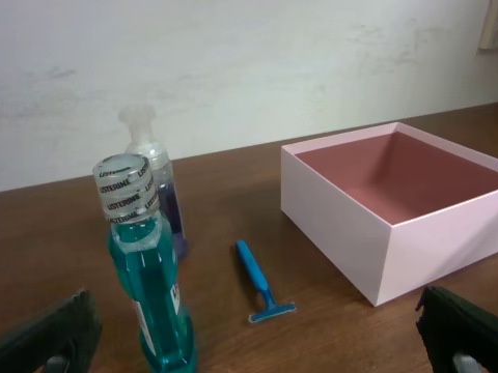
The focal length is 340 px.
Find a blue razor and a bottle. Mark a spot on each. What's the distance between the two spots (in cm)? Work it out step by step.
Blue razor: at (274, 310), depth ~ 30.7 cm
Bottle: at (142, 252), depth ~ 18.9 cm
Offset across the image ~ 10.9 cm
Depth offset = 30.7 - 18.9 = 11.8 cm
Total distance = sqrt(offset across the image**2 + depth offset**2) = sqrt(10.9**2 + 11.8**2) = 16.1 cm
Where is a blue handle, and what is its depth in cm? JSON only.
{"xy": [255, 274], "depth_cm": 33.0}
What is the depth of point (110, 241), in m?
0.19
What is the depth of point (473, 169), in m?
0.40
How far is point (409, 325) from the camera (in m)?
0.29
